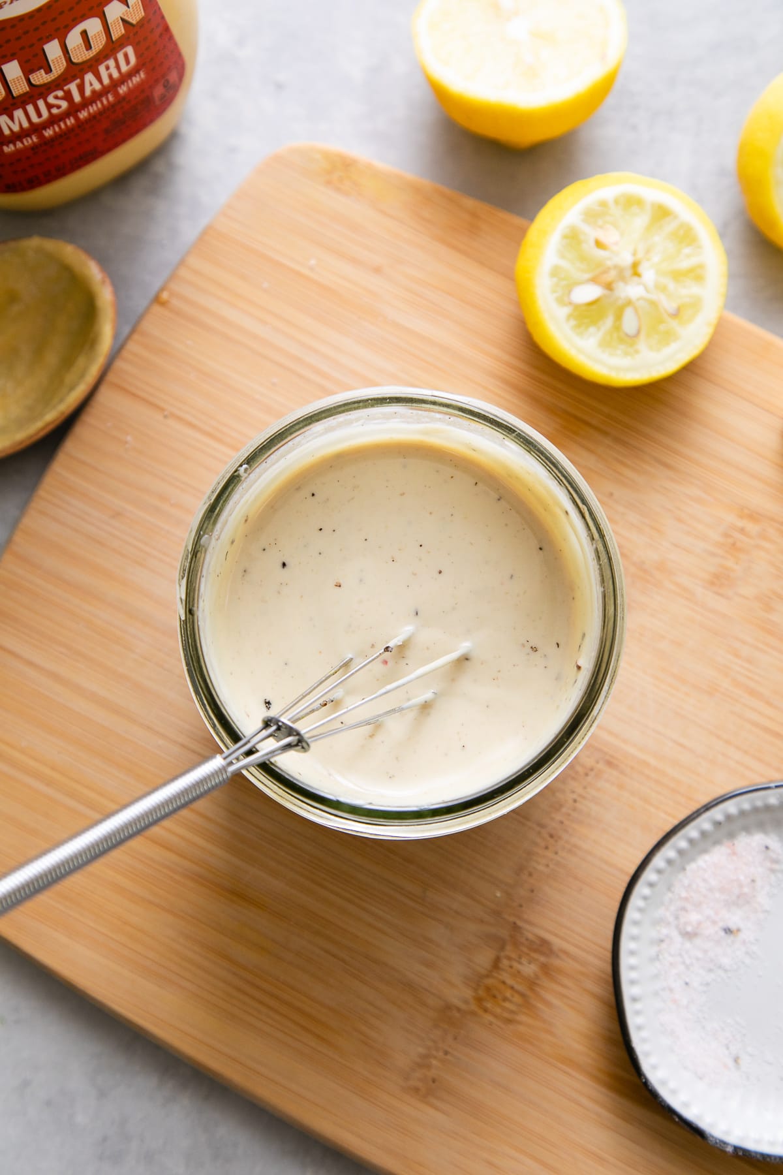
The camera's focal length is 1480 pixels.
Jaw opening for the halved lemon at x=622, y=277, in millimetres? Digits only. 53
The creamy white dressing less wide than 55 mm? no
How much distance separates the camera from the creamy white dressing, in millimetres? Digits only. 358
